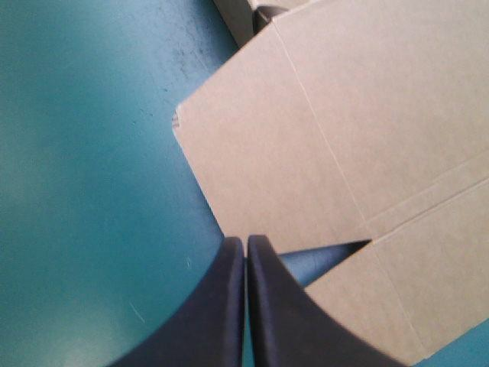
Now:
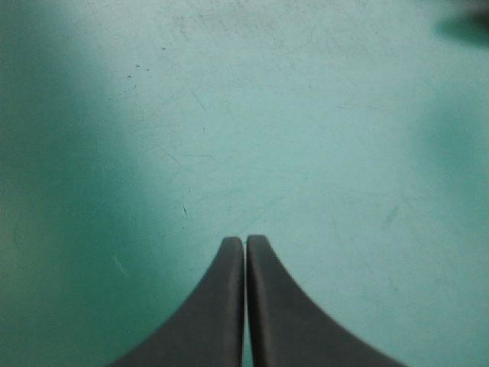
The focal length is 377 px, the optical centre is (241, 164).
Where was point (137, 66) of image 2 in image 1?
[141, 110]
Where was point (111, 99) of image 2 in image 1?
[119, 147]
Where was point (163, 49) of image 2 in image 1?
[165, 90]
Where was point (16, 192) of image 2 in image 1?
[42, 242]
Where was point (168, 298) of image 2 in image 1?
hidden
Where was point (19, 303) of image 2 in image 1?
[56, 343]
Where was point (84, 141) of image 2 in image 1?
[97, 192]
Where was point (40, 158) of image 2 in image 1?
[60, 209]
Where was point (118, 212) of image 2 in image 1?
[131, 263]
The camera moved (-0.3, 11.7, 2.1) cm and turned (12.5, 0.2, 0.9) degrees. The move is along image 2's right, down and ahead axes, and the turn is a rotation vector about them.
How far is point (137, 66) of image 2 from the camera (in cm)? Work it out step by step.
Match in image 1: (141, 110)
Lens distortion: small
Without the rotation = (141, 110) rotated by (-12.5, -0.2, -0.9) degrees = (140, 194)
Parallax in y = 194 - 66 = 128 px
Pixels from centre = 194 - 164 = 30 px
Depth = (focal length × move down - pixels from centre × move ahead) / parallax = (377 × 11.7 - 30 × 2.1) / 128 = (4410.9 - 63) / 128 = 4347.9 / 128 = 34.0 cm
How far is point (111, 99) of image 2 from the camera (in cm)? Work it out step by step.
Match in image 1: (119, 147)
Lens distortion: small
Without the rotation = (119, 147) rotated by (-12.5, -0.2, -0.9) degrees = (116, 232)
Parallax in y = 232 - 99 = 133 px
Pixels from centre = 232 - 164 = 68 px
Depth = (focal length × move down - pixels from centre × move ahead) / parallax = (377 × 11.7 - 68 × 2.1) / 133 = (4410.9 - 142.8) / 133 = 4268.1 / 133 = 32.1 cm
